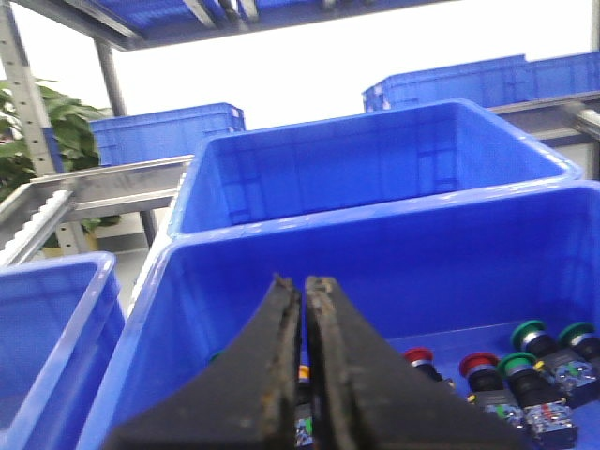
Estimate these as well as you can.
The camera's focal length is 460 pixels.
distance camera point <25, 386> 50.3 centimetres
the depth at point <441, 97>? 148.2 centimetres
Depth to point <464, 128>, please. 71.4 centimetres
How far does point <441, 97> sit from point <25, 386>? 134.7 centimetres
Say the depth of point <447, 162>. 77.3 centimetres
What is the Euclidean distance between point <35, 162> and point <464, 128>? 112.0 centimetres
What's the depth to point <454, 67>? 145.6 centimetres
